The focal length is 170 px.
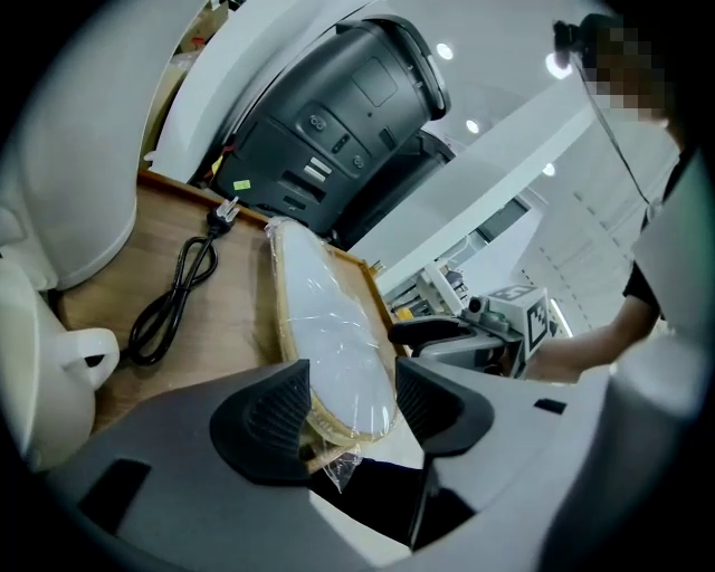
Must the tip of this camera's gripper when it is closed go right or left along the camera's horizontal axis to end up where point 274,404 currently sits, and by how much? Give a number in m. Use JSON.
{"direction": "left", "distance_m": 0.044}

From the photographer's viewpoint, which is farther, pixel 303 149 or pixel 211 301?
pixel 303 149

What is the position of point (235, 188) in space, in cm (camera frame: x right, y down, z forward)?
(-41.8, -32.7, 46.4)

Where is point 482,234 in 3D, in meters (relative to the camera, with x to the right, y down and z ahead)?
(3.969, -1.538, 4.491)

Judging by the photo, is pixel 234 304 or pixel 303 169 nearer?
pixel 234 304

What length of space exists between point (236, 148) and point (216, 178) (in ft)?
0.41

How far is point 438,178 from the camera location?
2.014ft

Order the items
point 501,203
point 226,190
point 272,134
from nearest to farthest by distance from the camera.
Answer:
point 272,134
point 226,190
point 501,203

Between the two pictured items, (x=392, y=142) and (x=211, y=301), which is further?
(x=392, y=142)

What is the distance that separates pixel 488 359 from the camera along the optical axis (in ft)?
0.45

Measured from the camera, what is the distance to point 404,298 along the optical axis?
1390 millimetres

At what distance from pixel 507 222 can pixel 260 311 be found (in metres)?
6.30

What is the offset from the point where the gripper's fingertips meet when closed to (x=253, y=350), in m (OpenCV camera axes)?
(-0.098, 0.006, 0.019)

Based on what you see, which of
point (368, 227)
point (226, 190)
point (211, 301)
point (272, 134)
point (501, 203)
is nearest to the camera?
point (211, 301)

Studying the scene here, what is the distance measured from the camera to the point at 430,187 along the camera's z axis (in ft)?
2.07

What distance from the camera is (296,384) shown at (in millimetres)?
79

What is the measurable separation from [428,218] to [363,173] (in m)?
0.33

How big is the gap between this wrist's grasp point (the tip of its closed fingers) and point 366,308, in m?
0.20

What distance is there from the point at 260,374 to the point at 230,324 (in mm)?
88

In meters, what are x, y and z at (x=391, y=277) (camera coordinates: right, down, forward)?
(0.160, -0.023, 0.750)

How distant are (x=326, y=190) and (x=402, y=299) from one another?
42.16 inches

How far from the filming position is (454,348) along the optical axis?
0.431 ft

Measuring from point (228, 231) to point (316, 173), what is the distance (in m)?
0.52

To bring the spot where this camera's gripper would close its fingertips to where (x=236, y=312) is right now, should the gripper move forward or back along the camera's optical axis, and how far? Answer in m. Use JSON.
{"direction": "forward", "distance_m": 0.026}

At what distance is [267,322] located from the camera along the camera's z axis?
154 millimetres

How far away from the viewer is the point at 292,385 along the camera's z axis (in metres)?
0.07

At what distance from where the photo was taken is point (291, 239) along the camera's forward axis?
0.20 metres
